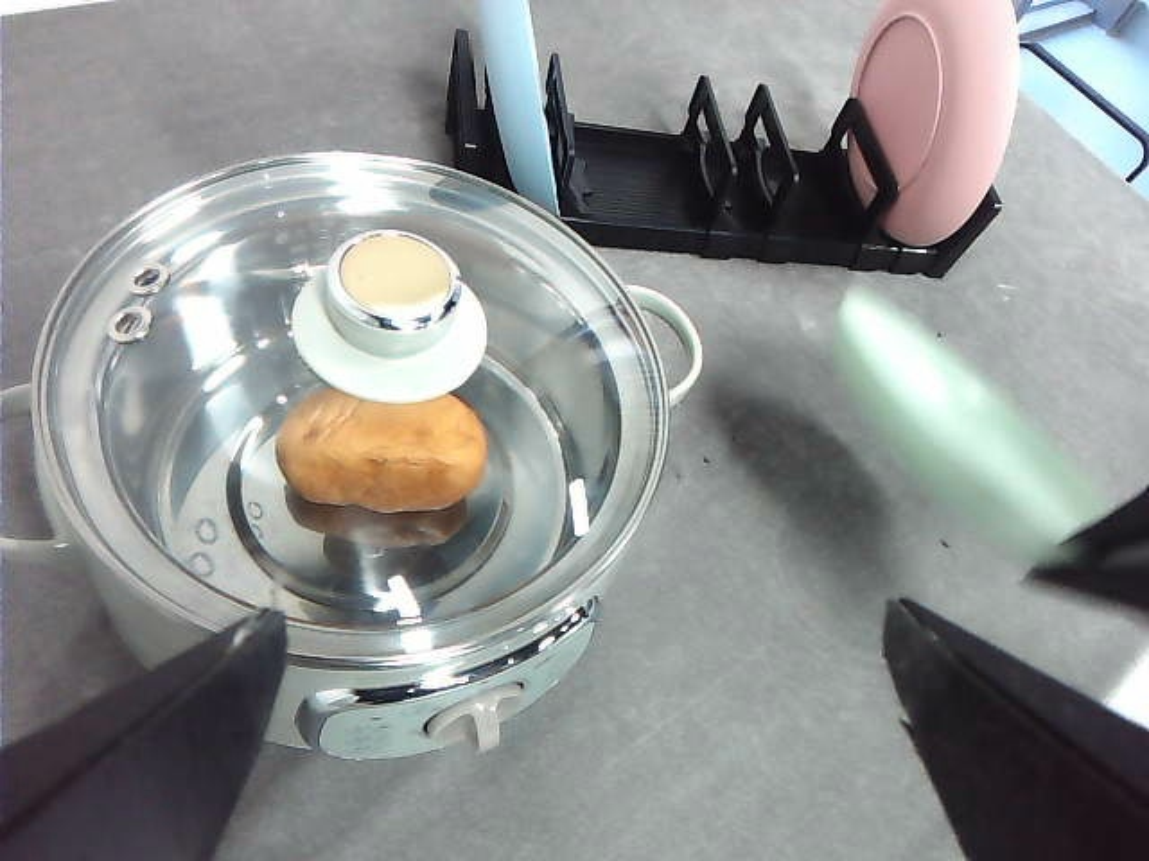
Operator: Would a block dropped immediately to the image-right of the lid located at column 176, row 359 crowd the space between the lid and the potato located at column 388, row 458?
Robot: yes
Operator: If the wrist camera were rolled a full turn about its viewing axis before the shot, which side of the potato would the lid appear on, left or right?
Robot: left
